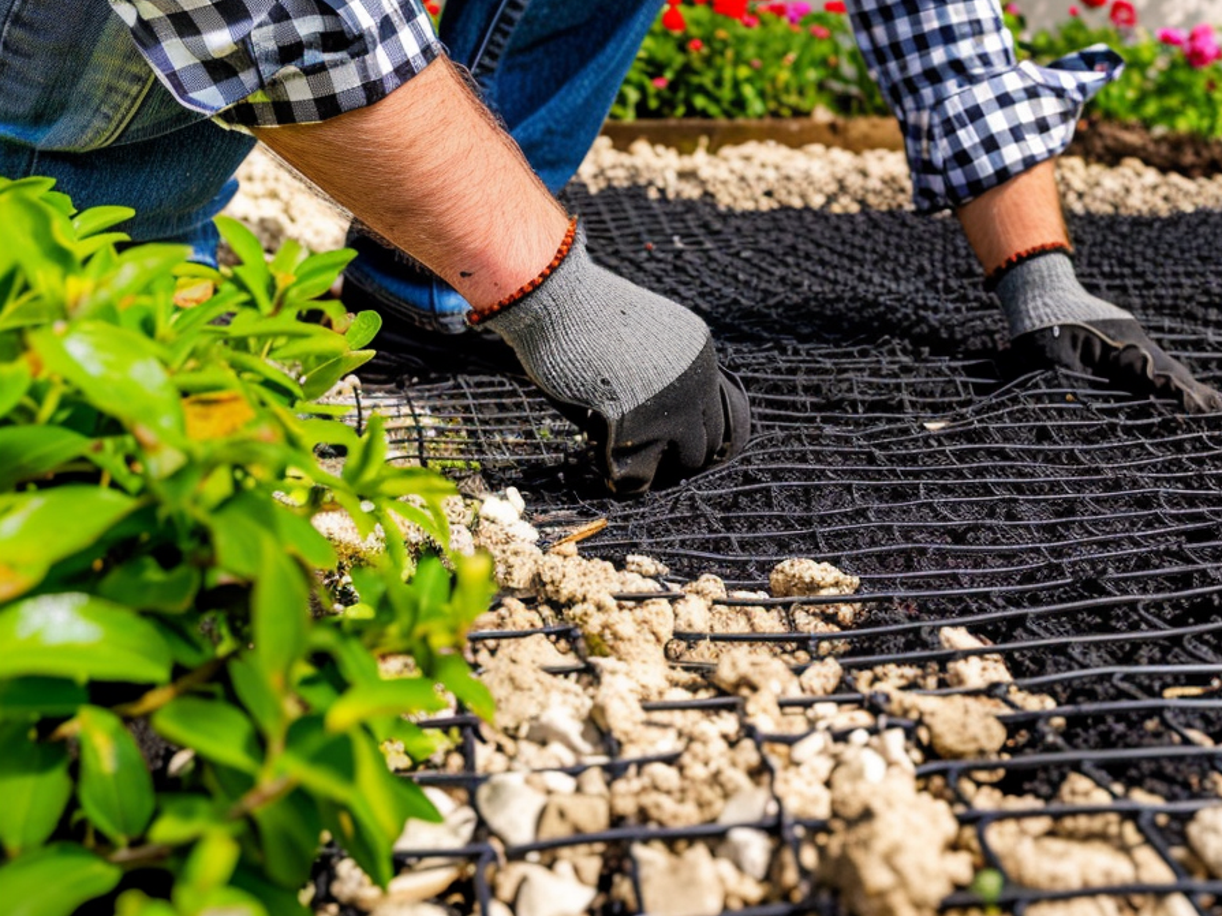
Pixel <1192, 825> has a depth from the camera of 62 cm.
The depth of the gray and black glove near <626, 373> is 91 cm.
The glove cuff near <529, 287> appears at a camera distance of 88 cm.
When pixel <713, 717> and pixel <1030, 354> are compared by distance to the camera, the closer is pixel <713, 717>.
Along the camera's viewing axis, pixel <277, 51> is 77 cm out.
